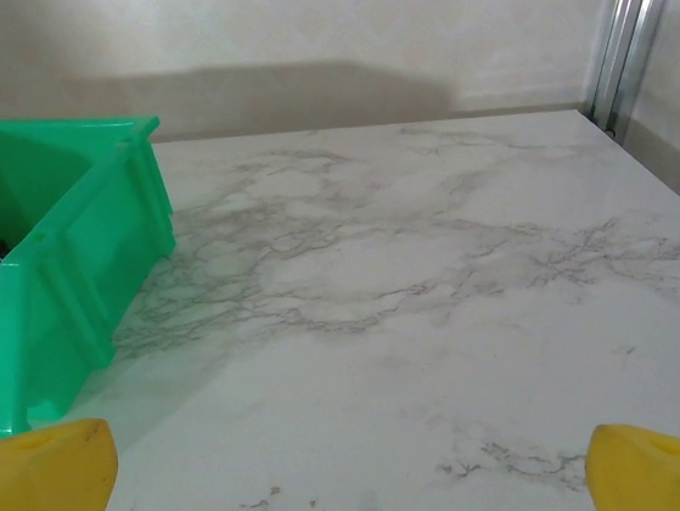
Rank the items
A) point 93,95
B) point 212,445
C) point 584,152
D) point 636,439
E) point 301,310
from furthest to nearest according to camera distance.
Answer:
point 93,95
point 584,152
point 301,310
point 212,445
point 636,439

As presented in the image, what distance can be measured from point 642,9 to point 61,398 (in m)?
0.500

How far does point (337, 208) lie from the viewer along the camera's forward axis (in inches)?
13.34

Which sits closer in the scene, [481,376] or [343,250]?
[481,376]

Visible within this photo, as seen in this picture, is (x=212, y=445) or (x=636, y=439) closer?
(x=636, y=439)

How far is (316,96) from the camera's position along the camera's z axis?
18.16 inches

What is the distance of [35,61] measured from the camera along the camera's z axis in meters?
0.427

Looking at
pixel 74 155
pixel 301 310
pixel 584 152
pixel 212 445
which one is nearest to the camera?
pixel 212 445

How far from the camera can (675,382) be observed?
20.5cm

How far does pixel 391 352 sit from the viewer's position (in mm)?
231

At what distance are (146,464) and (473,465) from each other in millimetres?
131

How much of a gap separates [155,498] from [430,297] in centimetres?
16.0

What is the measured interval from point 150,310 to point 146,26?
0.278 meters

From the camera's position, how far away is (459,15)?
42.1 centimetres

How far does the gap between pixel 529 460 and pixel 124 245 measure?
0.729 ft

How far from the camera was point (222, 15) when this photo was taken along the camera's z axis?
0.412 meters

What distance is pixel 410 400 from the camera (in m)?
0.208

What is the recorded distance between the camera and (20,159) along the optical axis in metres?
0.295

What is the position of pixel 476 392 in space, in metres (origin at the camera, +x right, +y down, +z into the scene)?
(0.060, 0.061, 0.209)

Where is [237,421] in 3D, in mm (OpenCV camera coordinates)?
(-44, 72, 206)

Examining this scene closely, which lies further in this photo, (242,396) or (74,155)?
(74,155)

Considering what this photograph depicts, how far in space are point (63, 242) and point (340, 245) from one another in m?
0.155

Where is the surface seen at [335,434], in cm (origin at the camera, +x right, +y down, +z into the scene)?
(-0.2, 7.5, 19.8)
